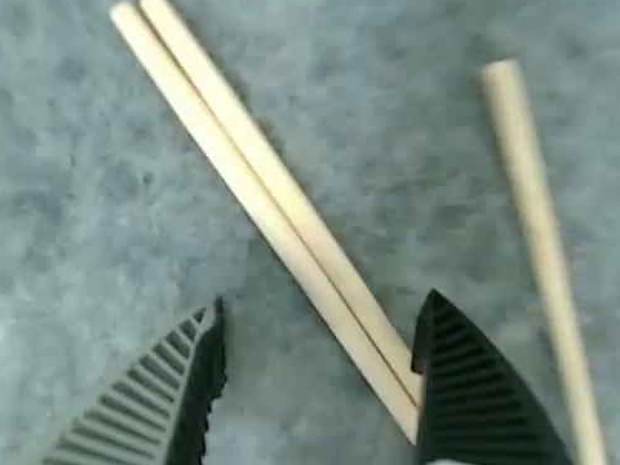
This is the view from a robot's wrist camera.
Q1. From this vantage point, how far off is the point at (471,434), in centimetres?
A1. 8.8 cm

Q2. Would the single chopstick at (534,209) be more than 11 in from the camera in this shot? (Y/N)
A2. N

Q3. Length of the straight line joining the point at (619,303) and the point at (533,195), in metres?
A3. 0.039 m

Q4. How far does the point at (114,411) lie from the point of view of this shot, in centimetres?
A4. 9.2 cm

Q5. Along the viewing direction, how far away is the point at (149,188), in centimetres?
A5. 11.8 cm

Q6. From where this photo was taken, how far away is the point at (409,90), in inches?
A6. 5.0 in

